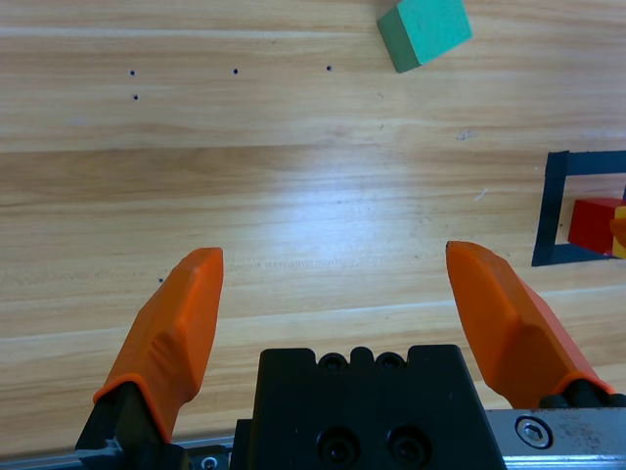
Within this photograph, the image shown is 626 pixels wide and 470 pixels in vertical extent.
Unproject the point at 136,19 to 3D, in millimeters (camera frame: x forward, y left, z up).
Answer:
(253, 117, 146)

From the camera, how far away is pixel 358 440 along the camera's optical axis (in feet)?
0.208

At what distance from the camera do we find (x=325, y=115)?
288mm

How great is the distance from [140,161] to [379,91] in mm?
183

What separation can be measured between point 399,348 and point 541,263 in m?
0.152

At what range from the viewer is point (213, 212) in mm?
296

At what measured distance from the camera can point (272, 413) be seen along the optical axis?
68 mm

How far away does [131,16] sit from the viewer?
0.252m

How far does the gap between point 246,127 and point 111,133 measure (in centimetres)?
9.5

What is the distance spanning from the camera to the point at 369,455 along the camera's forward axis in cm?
6.1

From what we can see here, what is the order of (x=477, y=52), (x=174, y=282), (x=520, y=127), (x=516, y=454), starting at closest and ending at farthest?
(x=516, y=454) → (x=174, y=282) → (x=477, y=52) → (x=520, y=127)

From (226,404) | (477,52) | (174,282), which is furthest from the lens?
(226,404)

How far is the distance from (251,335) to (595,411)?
0.927 feet

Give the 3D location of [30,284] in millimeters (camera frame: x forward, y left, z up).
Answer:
(290, 214, -35)

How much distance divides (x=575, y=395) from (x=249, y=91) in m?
0.260

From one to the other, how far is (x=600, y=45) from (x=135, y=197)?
382mm

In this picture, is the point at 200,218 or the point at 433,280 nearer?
the point at 200,218

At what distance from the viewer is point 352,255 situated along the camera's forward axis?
1.058 ft

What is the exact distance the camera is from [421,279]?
338mm

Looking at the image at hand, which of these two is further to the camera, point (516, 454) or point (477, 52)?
point (477, 52)

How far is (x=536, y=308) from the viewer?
0.096 m

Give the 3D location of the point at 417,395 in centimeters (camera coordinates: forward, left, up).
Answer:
(7.1, -1.9, -2.9)

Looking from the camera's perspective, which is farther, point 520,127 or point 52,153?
point 520,127
